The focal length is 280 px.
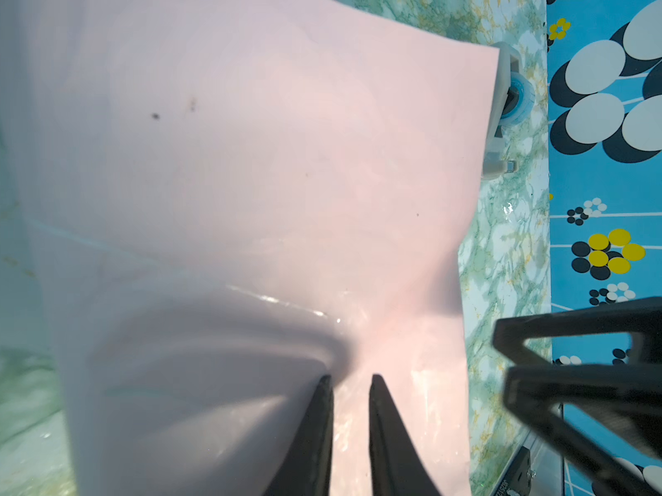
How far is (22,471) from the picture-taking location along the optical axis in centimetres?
11.3

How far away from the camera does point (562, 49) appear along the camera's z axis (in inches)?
17.70

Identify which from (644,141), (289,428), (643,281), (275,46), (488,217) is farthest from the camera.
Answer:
(643,281)

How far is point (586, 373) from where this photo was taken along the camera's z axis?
86 mm

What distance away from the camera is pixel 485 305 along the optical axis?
33.1cm

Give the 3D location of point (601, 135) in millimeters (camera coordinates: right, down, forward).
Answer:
(464, -179, 433)

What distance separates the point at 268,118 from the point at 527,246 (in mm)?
464

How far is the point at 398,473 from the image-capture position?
0.060m

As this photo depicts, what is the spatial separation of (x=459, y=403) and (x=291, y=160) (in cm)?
13.0

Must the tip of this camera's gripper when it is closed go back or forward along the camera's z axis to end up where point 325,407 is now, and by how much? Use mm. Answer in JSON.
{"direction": "back", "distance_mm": 18}

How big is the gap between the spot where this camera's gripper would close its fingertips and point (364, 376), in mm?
31

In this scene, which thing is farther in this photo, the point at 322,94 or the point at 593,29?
the point at 593,29

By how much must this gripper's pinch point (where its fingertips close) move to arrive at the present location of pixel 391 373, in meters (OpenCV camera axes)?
(0.022, 0.008, 0.031)

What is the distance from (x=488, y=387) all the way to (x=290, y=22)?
41.2 cm

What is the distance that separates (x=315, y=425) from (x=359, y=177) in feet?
0.217

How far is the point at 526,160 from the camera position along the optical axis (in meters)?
0.391

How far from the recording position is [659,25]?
1.176 ft

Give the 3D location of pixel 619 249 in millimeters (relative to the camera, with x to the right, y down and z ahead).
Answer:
(499, 4, 446)

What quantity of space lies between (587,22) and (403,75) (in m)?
0.611

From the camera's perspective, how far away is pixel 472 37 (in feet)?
0.920

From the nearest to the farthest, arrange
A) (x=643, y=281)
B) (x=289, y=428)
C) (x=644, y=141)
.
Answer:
(x=289, y=428), (x=644, y=141), (x=643, y=281)

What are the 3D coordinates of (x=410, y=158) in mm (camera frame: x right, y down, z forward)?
(27, -28, 90)

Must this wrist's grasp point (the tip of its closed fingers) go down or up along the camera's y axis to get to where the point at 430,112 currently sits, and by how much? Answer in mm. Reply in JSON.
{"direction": "up", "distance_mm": 88}

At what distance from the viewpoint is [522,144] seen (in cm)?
38.0

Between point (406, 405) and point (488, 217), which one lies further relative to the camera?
point (488, 217)

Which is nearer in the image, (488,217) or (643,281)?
(488,217)

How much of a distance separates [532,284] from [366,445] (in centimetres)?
43.7
